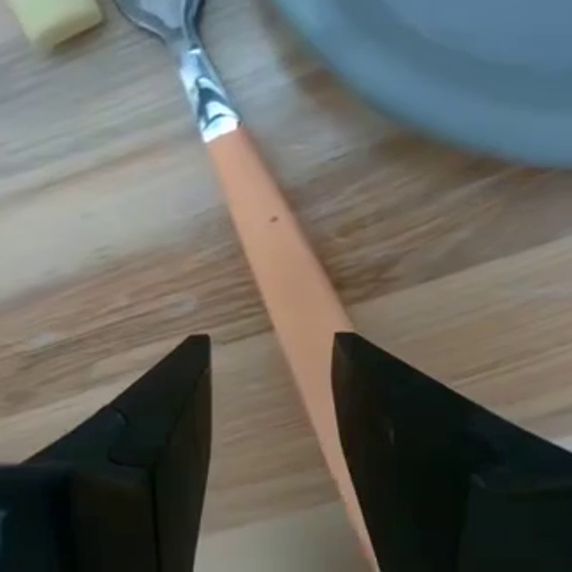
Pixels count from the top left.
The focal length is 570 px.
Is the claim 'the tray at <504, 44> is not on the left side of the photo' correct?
Yes
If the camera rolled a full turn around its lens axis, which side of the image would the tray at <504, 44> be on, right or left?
Right
